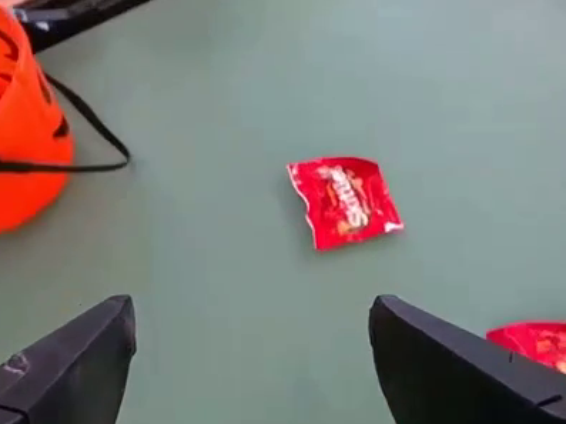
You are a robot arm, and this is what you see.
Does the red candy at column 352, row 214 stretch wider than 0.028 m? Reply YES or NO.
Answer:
YES.
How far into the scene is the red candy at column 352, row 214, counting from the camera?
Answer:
About 37.3 cm.
